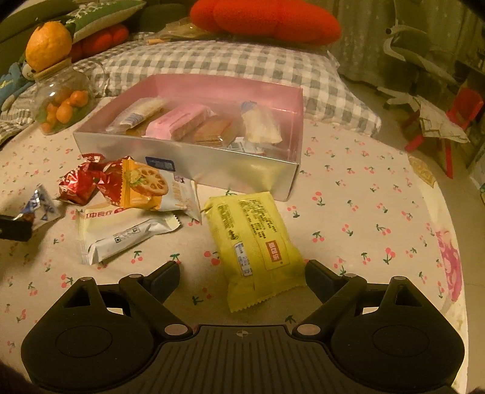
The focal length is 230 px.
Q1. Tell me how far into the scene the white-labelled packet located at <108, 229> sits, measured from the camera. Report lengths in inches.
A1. Estimated at 6.0 inches.

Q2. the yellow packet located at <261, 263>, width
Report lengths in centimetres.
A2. About 5.1 centimetres, judging by the image.

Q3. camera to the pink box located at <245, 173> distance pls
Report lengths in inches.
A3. It's 7.7 inches away.

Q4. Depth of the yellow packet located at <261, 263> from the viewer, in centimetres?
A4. Estimated at 14.4 centimetres.

